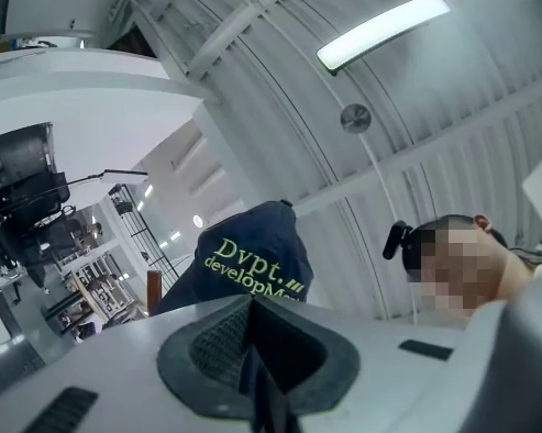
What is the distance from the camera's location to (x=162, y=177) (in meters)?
6.358

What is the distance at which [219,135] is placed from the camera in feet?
4.996

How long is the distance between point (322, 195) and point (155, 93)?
1.672 m

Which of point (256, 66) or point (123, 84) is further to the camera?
point (256, 66)

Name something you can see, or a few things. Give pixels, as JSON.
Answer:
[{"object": "lettered cap", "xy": [247, 265]}]

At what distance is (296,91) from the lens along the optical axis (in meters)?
1.343

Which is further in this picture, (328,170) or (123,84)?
(328,170)

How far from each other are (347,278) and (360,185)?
1.220m

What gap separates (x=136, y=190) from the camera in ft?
17.601

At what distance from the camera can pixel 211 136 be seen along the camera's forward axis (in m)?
1.559

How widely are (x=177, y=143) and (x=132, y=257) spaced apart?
455.4 cm

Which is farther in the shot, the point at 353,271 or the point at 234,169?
the point at 353,271

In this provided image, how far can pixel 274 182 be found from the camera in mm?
1810

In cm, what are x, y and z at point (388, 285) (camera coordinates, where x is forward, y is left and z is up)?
(175.2, -144.3, -82.8)

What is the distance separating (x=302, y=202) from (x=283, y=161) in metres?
0.487

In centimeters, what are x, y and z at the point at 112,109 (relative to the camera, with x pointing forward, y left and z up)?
(78.0, 116.8, 82.0)

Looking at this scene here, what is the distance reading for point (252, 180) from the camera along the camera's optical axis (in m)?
1.619

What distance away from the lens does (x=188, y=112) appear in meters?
1.482
